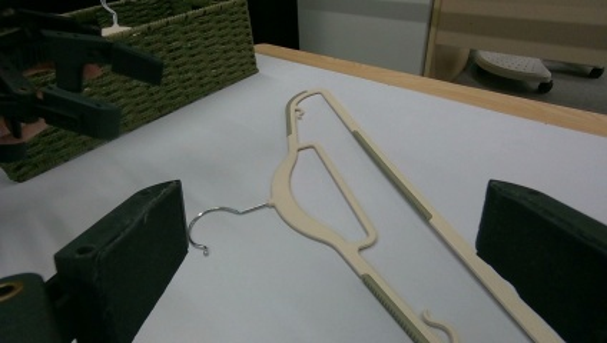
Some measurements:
Q1. What distance separates the point at x=506, y=49 from the camera in cm? Tell me briefly.
A1. Measured from the camera, the point at x=506, y=49 is 123.2 cm away.

Q2. What distance separates the point at x=467, y=97 from the camera in cm? Tell me briefly.
A2. Measured from the camera, the point at x=467, y=97 is 44.9 cm away.

Q3. What distance separates the point at x=204, y=99 from the camera in cm? Tell me briefly.
A3. Measured from the camera, the point at x=204, y=99 is 48.5 cm away.

